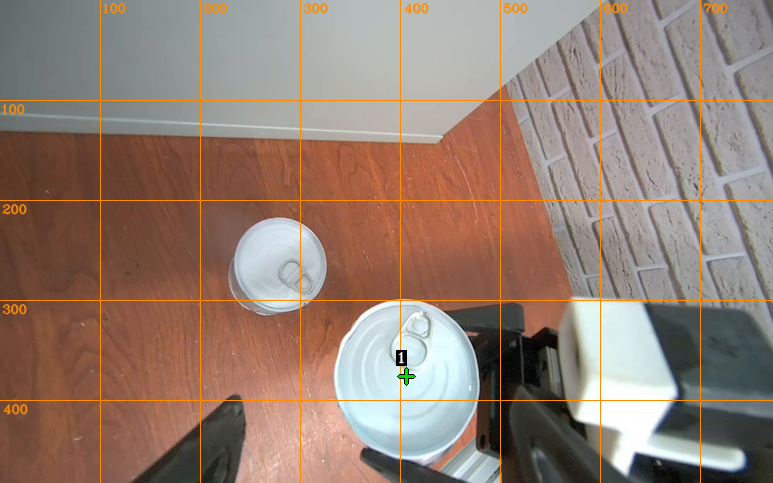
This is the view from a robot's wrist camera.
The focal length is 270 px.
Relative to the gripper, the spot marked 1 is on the right.
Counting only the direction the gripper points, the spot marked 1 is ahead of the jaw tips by 3.9 cm.
